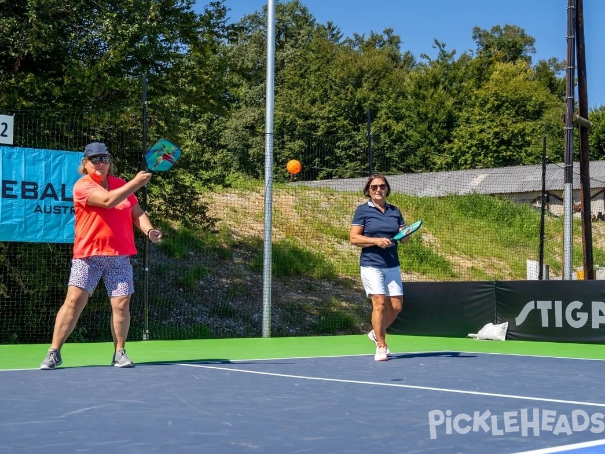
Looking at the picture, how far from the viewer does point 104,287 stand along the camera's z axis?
11.9 meters

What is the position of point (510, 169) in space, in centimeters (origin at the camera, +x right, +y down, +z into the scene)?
(1142, -317, 4381)

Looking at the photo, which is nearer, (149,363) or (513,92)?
(149,363)

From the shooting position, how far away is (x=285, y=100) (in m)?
47.3

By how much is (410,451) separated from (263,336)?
8686 millimetres

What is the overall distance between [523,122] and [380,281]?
4710 centimetres

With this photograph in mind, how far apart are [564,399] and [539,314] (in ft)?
19.9

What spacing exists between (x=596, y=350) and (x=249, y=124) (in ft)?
133

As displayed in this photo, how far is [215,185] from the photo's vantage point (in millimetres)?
14755

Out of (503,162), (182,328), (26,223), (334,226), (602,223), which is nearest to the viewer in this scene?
(26,223)

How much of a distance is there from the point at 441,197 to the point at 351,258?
6.61 meters

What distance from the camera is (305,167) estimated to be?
1922cm

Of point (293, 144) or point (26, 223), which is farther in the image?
point (293, 144)

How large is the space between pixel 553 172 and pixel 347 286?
26.8 meters

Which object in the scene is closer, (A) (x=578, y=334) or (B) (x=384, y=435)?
(B) (x=384, y=435)

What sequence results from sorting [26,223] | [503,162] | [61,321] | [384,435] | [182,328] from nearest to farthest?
[384,435]
[61,321]
[26,223]
[182,328]
[503,162]

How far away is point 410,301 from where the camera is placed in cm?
1191

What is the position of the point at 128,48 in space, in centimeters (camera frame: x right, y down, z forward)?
(-271, -279, 1233)

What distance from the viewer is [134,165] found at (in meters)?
11.9

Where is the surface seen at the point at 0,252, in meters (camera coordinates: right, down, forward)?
(-4.05, 0.35, 10.55)

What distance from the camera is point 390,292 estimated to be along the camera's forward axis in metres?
7.60

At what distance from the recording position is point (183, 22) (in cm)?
1453

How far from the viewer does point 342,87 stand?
169 ft
